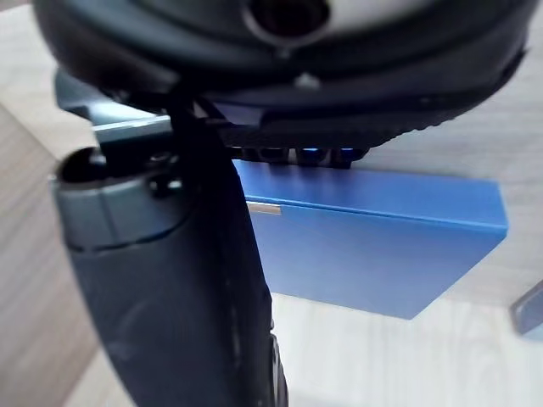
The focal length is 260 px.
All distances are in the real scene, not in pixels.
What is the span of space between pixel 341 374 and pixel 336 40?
350 mm

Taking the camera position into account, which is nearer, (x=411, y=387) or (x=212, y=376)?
(x=212, y=376)

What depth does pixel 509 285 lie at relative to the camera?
27.2 centimetres

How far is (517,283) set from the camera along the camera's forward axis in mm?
268

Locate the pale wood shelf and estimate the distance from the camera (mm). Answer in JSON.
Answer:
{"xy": [408, 355], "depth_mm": 299}

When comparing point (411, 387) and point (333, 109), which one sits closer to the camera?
point (333, 109)

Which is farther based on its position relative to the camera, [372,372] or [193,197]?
[372,372]

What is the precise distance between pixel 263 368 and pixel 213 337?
1.14 inches

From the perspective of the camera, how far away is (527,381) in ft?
0.844

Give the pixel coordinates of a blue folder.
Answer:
(382, 246)

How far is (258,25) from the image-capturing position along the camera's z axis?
39mm

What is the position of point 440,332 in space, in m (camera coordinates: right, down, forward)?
(0.197, 0.149, 0.304)

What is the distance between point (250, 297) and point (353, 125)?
0.051 m

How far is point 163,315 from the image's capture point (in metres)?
0.053

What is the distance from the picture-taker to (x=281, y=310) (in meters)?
0.355

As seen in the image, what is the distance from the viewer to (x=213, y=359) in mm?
59

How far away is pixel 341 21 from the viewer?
0.128 ft

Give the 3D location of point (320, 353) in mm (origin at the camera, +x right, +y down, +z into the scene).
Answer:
(56, 181, 320)

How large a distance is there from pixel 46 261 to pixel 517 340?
1.772 feet
